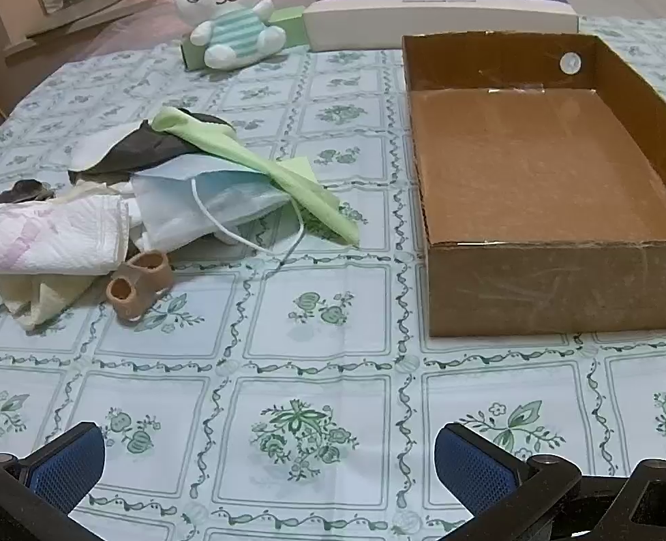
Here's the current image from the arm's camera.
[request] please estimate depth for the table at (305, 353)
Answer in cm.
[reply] about 28.2 cm
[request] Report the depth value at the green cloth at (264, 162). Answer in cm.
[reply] about 34.7 cm
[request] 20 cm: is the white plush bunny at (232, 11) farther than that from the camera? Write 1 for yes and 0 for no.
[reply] 1
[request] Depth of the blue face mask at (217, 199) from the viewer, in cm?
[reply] about 32.3 cm
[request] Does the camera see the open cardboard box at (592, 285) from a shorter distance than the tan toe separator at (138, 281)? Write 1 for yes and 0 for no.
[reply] 1
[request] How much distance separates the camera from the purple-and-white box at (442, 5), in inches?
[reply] about 22.5 in
